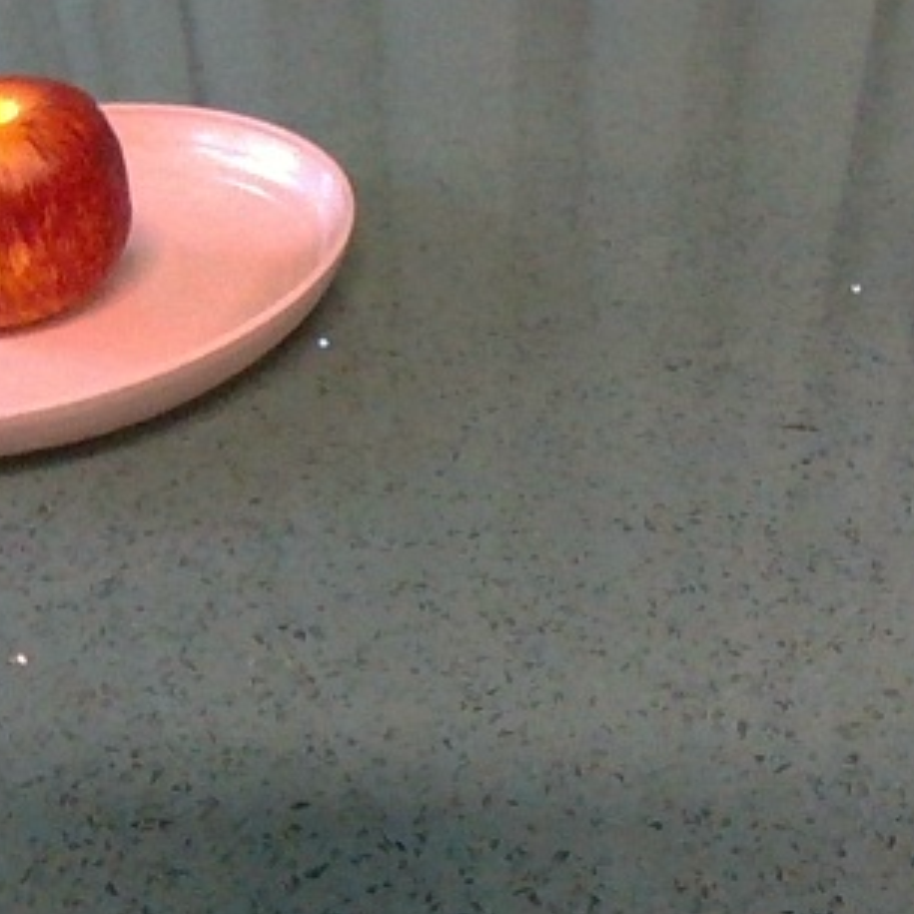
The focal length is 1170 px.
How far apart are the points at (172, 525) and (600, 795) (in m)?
0.126
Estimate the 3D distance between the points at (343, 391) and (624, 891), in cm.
16.8
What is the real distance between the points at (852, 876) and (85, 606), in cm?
17.1
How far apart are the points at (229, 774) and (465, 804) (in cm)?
4.7
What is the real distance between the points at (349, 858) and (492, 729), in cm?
3.8
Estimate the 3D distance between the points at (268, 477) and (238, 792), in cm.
9.5
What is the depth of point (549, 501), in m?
0.292
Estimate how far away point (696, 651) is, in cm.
25.2
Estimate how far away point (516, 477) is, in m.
0.301
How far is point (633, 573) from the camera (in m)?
0.271
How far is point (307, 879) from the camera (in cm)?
20.8
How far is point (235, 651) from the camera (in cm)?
25.3
